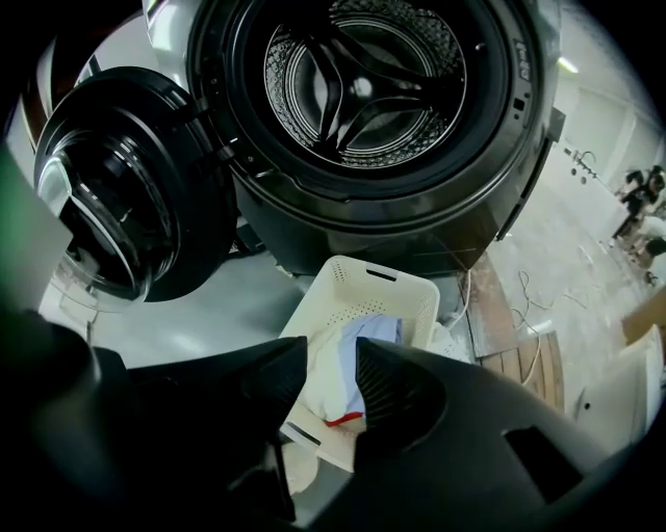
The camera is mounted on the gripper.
**Question:** Compute the depth of point column 437, row 144 in camera coordinates.
**Answer:** 213 millimeters

**Question:** Estimate the real-world distance between the cream perforated basket at column 380, row 273 and point column 305, row 173.
**Answer:** 251 millimeters

**Question:** Tell me the distance from the viewpoint to point column 242, row 185.
**Answer:** 248 millimeters

**Question:** Please tell me the depth of the cream perforated basket at column 380, row 273 as seen from the camera.
**Answer:** 340 millimeters

**Question:** am i right that point column 447, row 200 is further from camera than point column 249, row 198
**Answer:** no

**Question:** What's the depth to point column 376, row 280?
**Answer:** 356 millimeters

